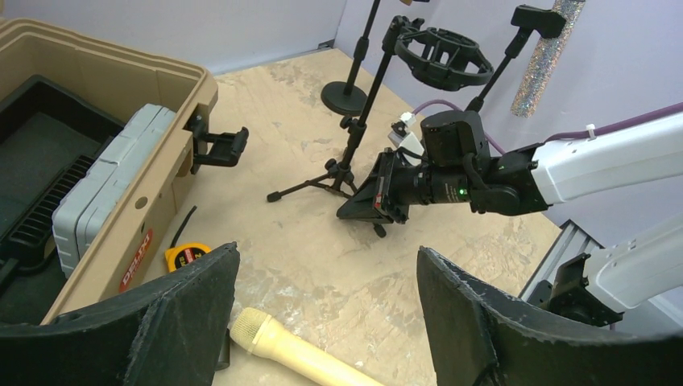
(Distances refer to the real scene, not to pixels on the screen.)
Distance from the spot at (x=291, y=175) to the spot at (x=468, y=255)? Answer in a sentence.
Measured in 3D, the distance from the spot at (x=468, y=255) to the spot at (x=291, y=175) is 33.9 centimetres.

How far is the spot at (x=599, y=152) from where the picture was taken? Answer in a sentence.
From the viewpoint of this photo, the spot at (x=599, y=152) is 33.7 centimetres away.

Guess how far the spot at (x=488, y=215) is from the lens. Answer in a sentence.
Measured from the camera, the spot at (x=488, y=215) is 68.1 centimetres away.

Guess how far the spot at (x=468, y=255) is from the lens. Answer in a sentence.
From where the picture was taken, the spot at (x=468, y=255) is about 60.3 centimetres away.

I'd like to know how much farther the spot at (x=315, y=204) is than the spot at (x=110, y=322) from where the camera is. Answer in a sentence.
Depth-wise, the spot at (x=315, y=204) exceeds the spot at (x=110, y=322) by 51.2 centimetres.

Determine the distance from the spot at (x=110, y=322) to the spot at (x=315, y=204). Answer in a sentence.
The real-world distance between the spot at (x=110, y=322) and the spot at (x=315, y=204) is approximately 51.2 centimetres.

